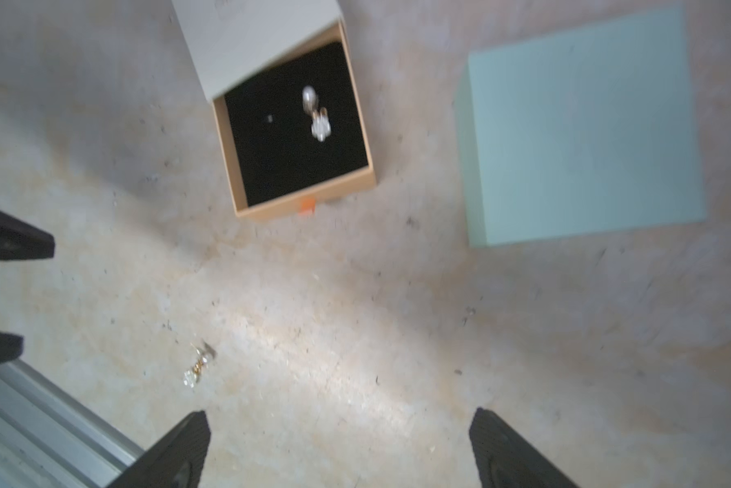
1. Distance from the jaw tips to the jewelry box at column 252, row 42 along the approach axis?
I'd say 13.6 cm.
2. Which side would I find the jewelry box at column 252, row 42 on relative to my fingers, left or right?
The jewelry box at column 252, row 42? left.
3. up/down in my cam frame to face the jewelry box at column 252, row 42
Up in the wrist-cam view.
4. What's the spacing between the jaw tips and the mint box at column 582, row 128?
16.1 cm.
